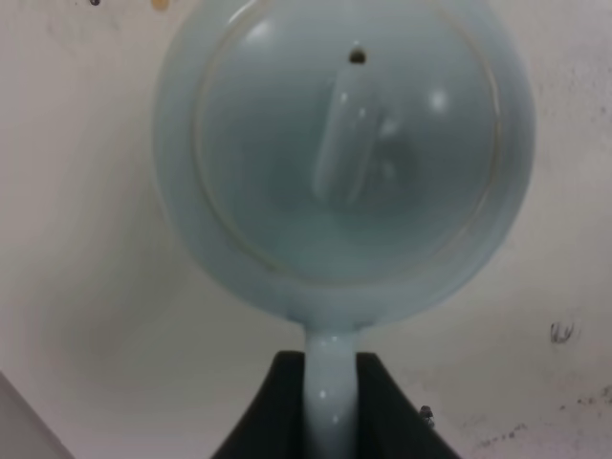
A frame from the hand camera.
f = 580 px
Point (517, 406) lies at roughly 26.9 cm from the camera.
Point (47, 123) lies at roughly 29.7 cm from the camera.
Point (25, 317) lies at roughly 34.2 cm from the camera.
